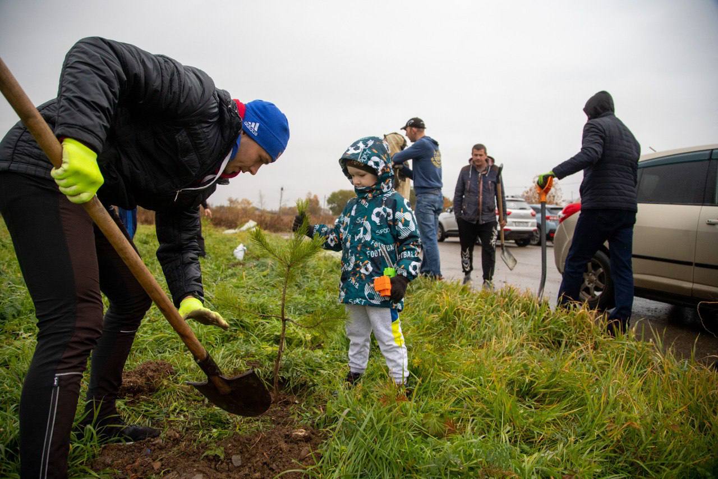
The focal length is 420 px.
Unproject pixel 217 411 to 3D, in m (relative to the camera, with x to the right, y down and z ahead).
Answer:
(-0.69, 0.84, 2.07)

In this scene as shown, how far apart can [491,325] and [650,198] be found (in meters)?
2.40

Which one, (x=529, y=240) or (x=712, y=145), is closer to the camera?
(x=712, y=145)

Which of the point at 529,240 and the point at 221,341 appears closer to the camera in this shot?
the point at 221,341

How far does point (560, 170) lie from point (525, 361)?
1823mm

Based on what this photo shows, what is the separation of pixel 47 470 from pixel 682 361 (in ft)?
11.2

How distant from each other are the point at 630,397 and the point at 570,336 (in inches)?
42.2

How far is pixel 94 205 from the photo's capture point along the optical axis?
1306 millimetres

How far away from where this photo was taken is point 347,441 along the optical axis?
1.78 meters

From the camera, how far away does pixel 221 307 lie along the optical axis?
2.23 meters

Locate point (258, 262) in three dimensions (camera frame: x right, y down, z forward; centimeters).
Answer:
(-134, 31, 565)

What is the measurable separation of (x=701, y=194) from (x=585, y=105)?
4.27 ft

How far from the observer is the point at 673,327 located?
407 centimetres

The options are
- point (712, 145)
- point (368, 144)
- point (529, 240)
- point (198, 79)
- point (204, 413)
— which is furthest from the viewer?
point (529, 240)

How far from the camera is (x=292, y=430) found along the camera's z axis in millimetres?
1925

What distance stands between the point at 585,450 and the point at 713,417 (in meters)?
0.66

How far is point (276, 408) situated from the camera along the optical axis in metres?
2.15

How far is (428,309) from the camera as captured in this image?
11.6 ft

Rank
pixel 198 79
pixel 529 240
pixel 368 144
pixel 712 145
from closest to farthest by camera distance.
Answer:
1. pixel 198 79
2. pixel 368 144
3. pixel 712 145
4. pixel 529 240

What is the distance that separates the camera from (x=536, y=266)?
812cm

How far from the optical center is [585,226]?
3576mm

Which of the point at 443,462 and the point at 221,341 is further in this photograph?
the point at 221,341

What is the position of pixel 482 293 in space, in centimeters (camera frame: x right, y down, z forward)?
(113, 50, 388)
